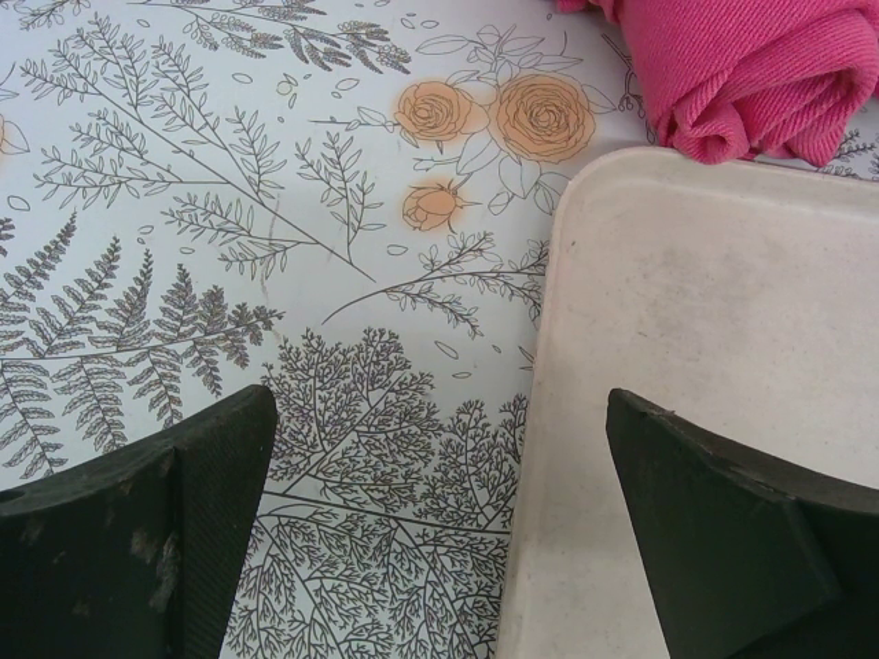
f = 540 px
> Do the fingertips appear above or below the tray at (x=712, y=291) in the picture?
Below.
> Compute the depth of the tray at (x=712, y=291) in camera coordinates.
18.1 centimeters.
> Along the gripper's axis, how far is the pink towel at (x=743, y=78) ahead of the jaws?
7.2 centimeters.
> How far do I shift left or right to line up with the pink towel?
Right by 8.6 centimeters.
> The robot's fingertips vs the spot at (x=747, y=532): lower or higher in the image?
Higher.
